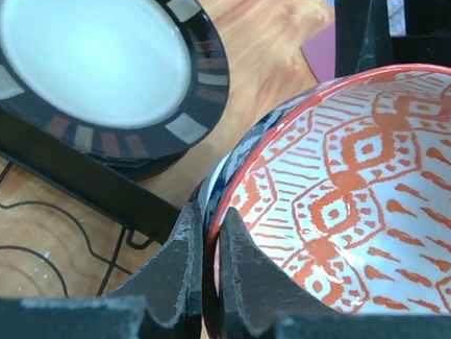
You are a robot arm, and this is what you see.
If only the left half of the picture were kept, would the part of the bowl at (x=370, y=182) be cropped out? Yes
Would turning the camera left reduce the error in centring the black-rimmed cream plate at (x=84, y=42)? Yes
